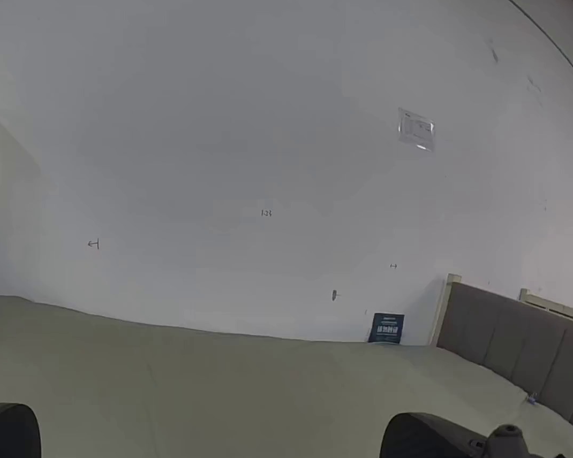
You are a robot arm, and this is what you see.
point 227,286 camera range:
111.7 centimetres
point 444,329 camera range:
128.8 centimetres
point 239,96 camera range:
112.2 centimetres
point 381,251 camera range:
130.6 centimetres
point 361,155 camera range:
127.2 centimetres
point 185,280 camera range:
107.1 centimetres
